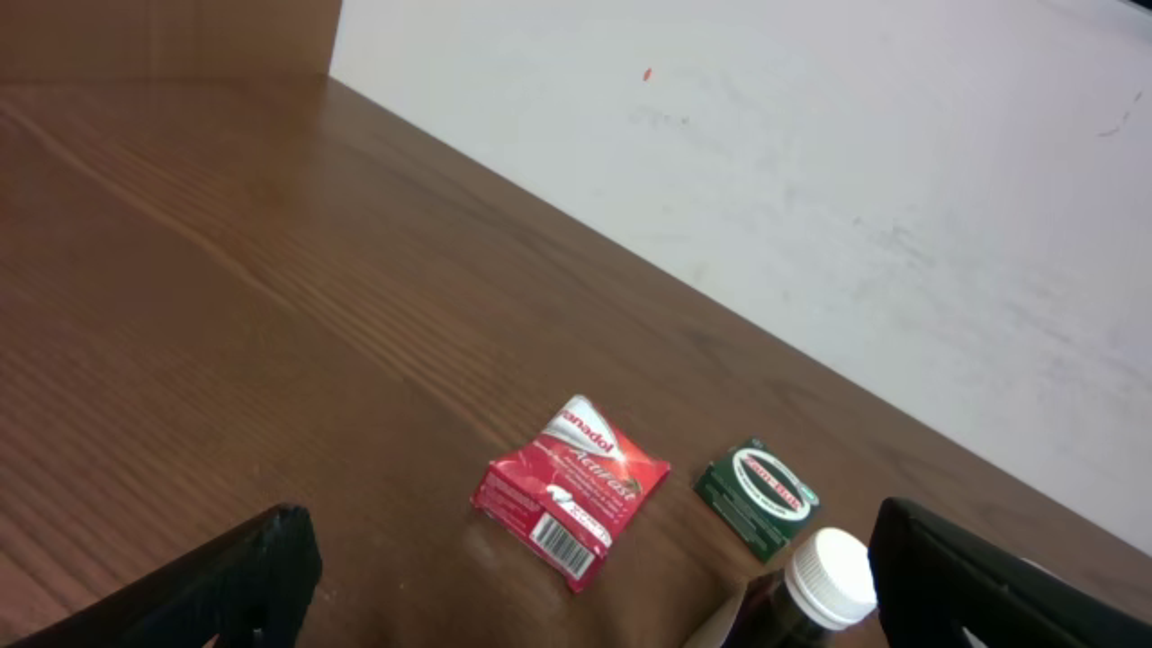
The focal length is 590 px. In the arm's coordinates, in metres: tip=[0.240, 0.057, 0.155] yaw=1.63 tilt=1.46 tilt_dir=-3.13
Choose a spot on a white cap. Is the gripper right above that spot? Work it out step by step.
White cap: pixel (825, 573)
Spot straight below the gripper: below the picture
Error right in the picture ~ 0.121 m
Error up in the picture ~ 0.062 m
Picture right, in the arm's axes = (cos(yaw), sin(yaw)) = (cos(1.63), sin(1.63)) = (-0.059, 0.998)
Picture up, in the arm's axes = (-sin(yaw), cos(yaw)) = (-0.998, -0.059)
Move = error right * picture right + error up * picture up = 0.121 * (-0.059, 0.998) + 0.062 * (-0.998, -0.059) = (-0.069, 0.117) m
Target = tip + move = (0.240, 0.057) + (-0.069, 0.117) = (0.171, 0.174) m
Distance to move = sqrt((-0.069)**2 + 0.117**2) = 0.136 m
Lined up (within 0.02 m)? 0.136 >= 0.02, so no
